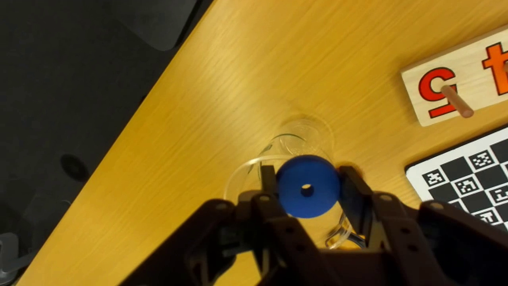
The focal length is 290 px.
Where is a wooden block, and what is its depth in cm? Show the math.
Pixel: (466, 68)
Opposite edges: (453, 47), (477, 109)
Size in the image = sqrt((477 - 453)**2 + (109 - 47)**2) = 66 px
Real size ~ 5.5 cm
Depth = focal length * real size / size in the image = 290 * 5.5 / 66 = 24.2 cm
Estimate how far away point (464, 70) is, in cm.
22.6
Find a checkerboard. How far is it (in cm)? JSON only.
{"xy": [459, 177], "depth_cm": 27.1}
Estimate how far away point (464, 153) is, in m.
0.26
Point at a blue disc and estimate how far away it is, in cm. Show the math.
Pixel: (307, 176)
Opposite edges: (305, 155), (313, 217)
Size in the image = sqrt((313 - 305)**2 + (217 - 155)**2) = 63 px
Real size ~ 3.7 cm
Depth = focal length * real size / size in the image = 290 * 3.7 / 63 = 17.0 cm
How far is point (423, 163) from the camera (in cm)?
27.5
